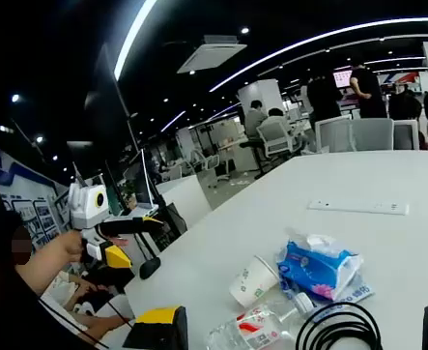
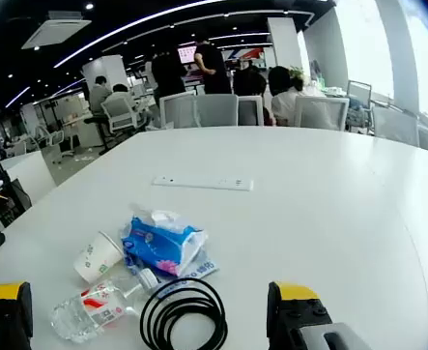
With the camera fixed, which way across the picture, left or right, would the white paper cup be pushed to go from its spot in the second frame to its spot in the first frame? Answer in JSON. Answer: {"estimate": "right"}
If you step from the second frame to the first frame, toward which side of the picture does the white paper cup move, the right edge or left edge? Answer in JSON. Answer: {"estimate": "right edge"}
